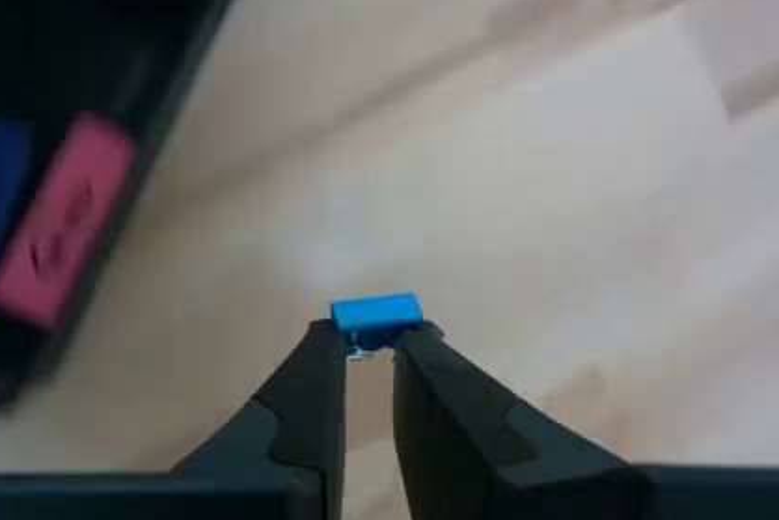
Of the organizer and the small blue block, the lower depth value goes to the small blue block.
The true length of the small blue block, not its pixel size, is 1.4 cm.
